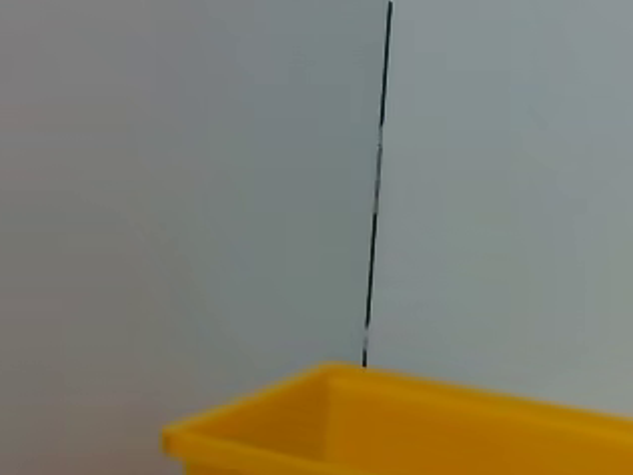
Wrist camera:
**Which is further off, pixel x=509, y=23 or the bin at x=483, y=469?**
pixel x=509, y=23

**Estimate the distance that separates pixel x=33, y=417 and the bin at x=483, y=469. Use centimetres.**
roughly 20.0 cm

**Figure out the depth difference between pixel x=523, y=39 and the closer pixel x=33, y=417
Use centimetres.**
roughly 24.4 cm

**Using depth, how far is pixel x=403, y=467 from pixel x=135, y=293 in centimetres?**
roughly 15.0 cm

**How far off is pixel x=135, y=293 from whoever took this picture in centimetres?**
roughly 57.5 cm

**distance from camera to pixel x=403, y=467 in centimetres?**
roughly 56.5 cm

